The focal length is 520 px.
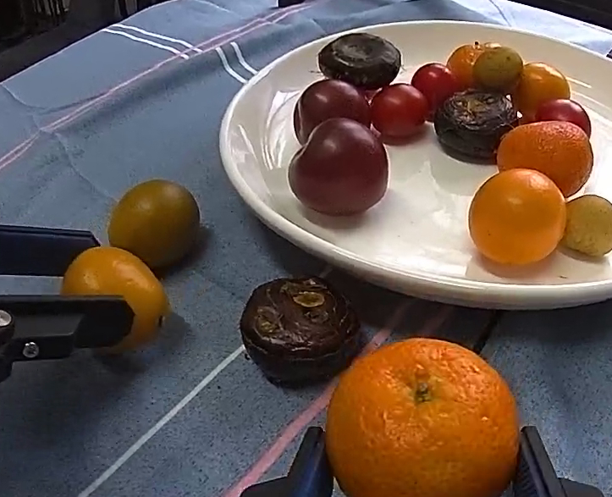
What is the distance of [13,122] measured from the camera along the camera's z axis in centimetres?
37.9

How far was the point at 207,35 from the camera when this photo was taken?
449mm

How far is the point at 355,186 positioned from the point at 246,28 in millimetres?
309

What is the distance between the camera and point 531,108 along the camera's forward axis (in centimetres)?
26.1

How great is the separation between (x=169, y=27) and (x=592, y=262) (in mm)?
446

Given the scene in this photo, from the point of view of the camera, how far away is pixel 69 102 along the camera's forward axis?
0.39 m

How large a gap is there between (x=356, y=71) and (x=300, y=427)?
0.17 metres

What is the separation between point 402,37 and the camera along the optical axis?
13.07 inches

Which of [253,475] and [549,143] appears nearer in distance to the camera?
[253,475]

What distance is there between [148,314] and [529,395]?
0.13 m

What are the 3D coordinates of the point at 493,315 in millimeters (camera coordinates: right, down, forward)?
(69, 24, 183)

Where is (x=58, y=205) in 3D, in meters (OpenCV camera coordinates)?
(-0.144, -0.028, 0.277)

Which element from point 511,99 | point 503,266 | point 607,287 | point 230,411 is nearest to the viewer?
point 607,287

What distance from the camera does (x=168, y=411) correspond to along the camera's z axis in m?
0.17

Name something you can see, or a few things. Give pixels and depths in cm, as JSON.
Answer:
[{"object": "dimpled tangerine", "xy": [421, 434], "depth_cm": 9.6}]

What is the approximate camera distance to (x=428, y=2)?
458mm

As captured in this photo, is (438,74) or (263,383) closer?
(263,383)

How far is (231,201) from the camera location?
0.26 metres
